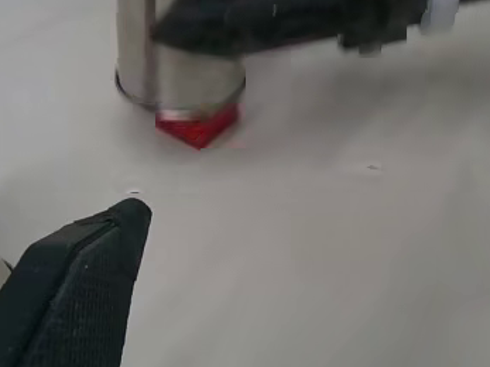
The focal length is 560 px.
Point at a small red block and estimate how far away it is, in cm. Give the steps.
Pixel: (192, 127)
Edges: (165, 132), (236, 122)
Span in pixels = sqrt((236 - 165)^2 + (132 - 122)^2) = 72 px
Real span: about 3.7 cm
Distance from the camera = focal length * real span / span in pixels = 560 * 3.7 / 72 = 28.8 cm
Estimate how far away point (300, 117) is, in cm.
29.3
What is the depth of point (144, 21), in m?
0.236
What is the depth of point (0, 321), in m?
0.063
